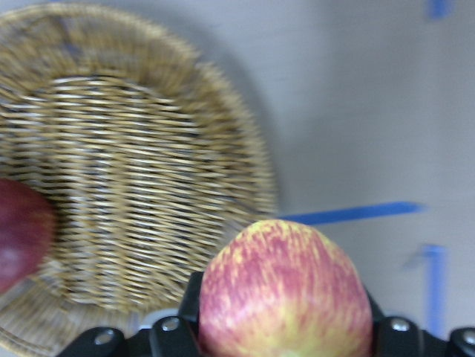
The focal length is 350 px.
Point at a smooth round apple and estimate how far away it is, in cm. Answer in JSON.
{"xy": [283, 294], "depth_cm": 10.5}
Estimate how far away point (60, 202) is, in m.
0.274
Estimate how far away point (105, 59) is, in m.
0.232
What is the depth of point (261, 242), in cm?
12.2
